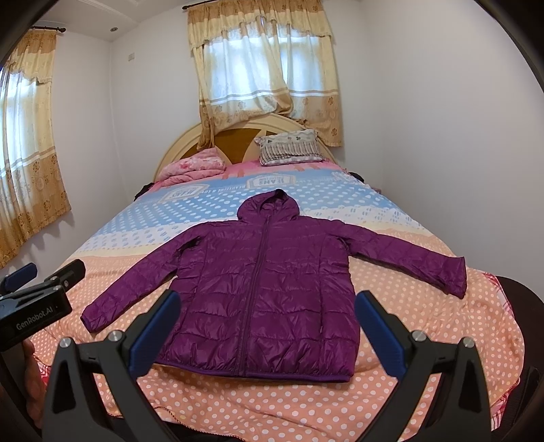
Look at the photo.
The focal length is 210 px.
The spot at (225, 81) sits deeper in the scene than the purple quilted hooded jacket at pixel (269, 286), by 45.9 inches.
Between the spot at (141, 208) and the spot at (430, 310), the one more in the foreground is the spot at (430, 310).
Measured from the camera, the spot at (237, 179) is 55.2 inches away.
The camera is separated from the spot at (125, 268) by 22.7 inches.
In the real scene, the purple quilted hooded jacket at pixel (269, 286) and the spot at (225, 81) are separated by 78.1 inches, point to point.
Comparing how far the spot at (232, 285) and the spot at (443, 206) are from the camera, the farther is the spot at (443, 206).
A straight line from the spot at (430, 310) to the spot at (443, 206) would be 53.2 inches long.
